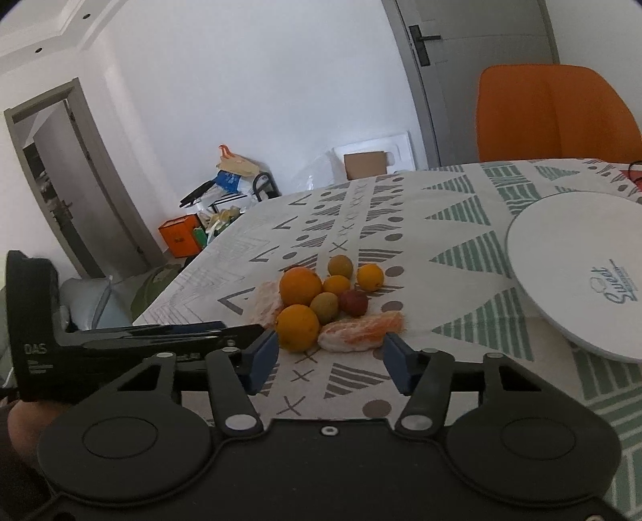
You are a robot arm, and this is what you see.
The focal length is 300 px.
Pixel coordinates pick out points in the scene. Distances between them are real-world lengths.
**Question:** Say how far pixel (378, 203) is from pixel (407, 287).
**Answer:** 0.185 metres.

**Question:** Based on this photo, what's the distance between pixel (85, 190) and pixel (339, 356)?
**Answer:** 3.174 metres.

**Question:** need distance pixel (526, 94) to pixel (281, 213)
**Answer:** 0.633 metres.

